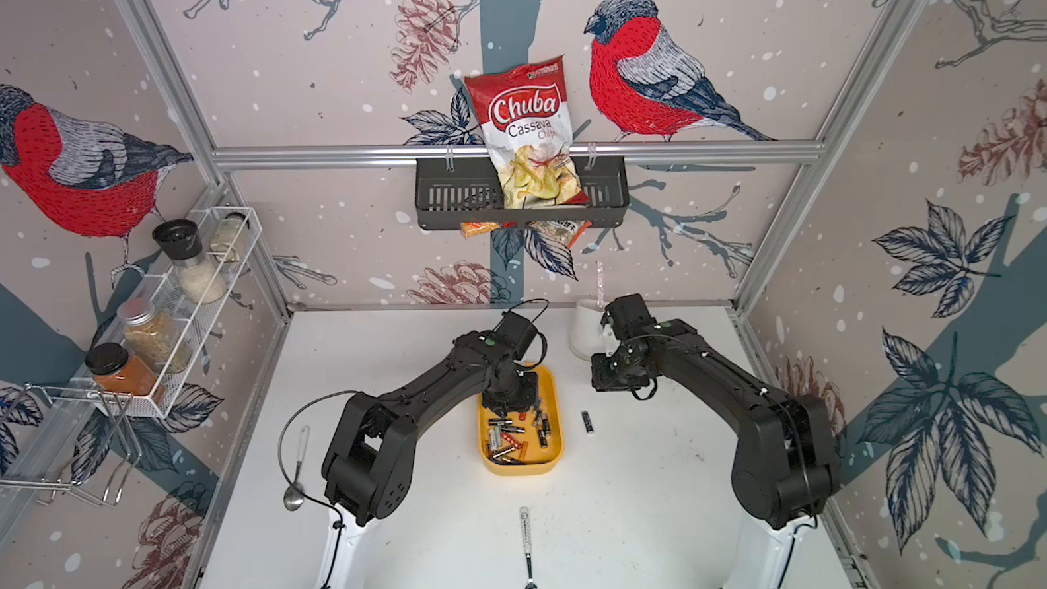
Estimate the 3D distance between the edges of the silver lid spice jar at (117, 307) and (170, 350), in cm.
8.3
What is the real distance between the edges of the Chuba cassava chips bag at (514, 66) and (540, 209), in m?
0.247
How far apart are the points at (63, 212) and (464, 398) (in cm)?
60.5
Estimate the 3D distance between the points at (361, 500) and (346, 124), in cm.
72.2
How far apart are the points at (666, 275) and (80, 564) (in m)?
1.270
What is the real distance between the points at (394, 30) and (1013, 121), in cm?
89.5
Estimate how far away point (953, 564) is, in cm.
71.3
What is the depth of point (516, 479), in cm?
92.4
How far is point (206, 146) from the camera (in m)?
0.918
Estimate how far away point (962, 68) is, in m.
0.690
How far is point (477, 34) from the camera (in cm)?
82.3
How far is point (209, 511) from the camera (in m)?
0.947
